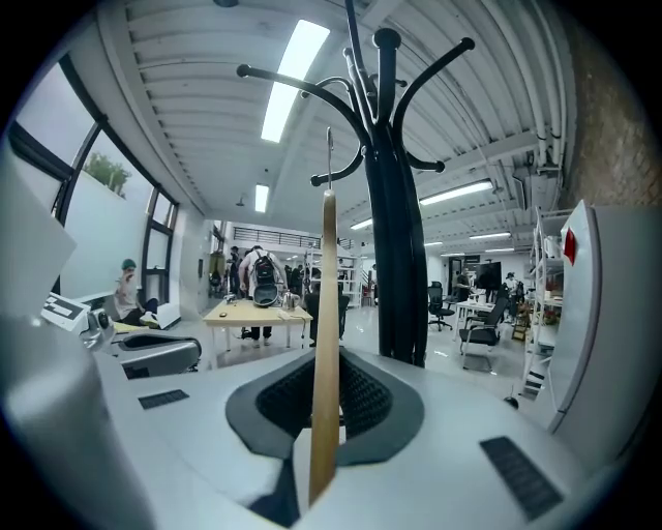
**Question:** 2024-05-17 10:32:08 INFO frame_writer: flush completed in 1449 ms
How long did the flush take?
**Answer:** 1449 ms

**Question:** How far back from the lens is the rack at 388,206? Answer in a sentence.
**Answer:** The camera sees the rack at 388,206 at a depth of 0.14 m.

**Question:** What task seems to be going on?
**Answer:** A wooden clothes hanger seems to be being hung on, or taken off, a black coat stand.

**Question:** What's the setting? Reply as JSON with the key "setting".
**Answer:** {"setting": "indoor workshop or office"}

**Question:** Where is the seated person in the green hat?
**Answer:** next to the windows on the left

